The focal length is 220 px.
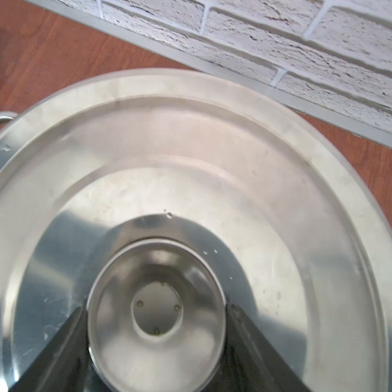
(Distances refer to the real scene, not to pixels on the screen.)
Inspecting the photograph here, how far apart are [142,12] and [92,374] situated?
38.3 centimetres

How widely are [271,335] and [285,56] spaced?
0.33 meters

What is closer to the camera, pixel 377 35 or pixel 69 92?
pixel 69 92

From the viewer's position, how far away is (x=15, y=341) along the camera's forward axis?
98mm

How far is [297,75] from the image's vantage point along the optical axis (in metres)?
0.35

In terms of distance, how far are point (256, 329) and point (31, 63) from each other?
432 millimetres

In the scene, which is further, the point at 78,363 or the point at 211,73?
the point at 211,73

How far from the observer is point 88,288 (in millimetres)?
110

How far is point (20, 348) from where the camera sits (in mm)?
97

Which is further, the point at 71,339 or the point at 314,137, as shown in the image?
the point at 314,137

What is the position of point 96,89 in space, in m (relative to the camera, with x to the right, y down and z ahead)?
(-0.059, -0.059, 0.123)

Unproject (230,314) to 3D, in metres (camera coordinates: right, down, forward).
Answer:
(0.013, 0.044, 0.094)

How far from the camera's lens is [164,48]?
34.9 centimetres

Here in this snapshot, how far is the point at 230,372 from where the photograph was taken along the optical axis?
0.09 m

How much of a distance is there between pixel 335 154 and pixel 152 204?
10.5 cm

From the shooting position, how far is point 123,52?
346mm

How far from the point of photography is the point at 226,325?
10.0 centimetres
